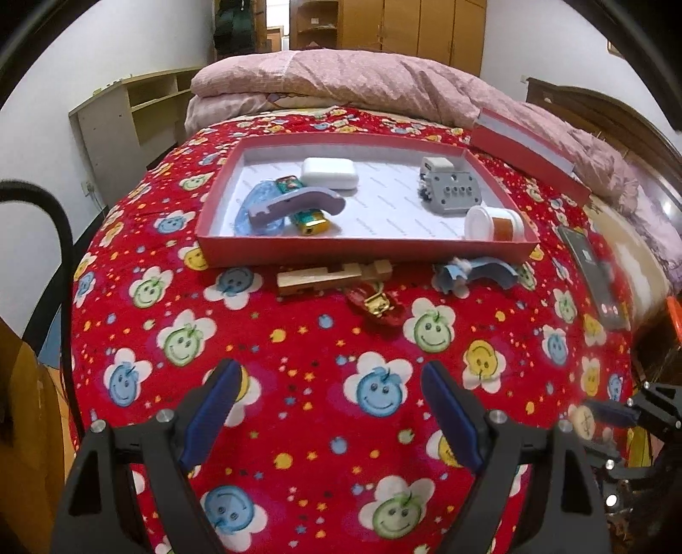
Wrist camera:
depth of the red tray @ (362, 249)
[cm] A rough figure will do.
Approximately 17cm.
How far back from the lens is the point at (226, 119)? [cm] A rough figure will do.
I'd say 60cm.
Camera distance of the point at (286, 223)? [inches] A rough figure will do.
Approximately 8in.
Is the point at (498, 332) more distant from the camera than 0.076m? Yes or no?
yes
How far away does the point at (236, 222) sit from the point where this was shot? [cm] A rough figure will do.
It's roughly 19cm from the lens.
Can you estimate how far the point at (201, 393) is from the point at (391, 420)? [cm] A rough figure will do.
They're about 10cm apart.
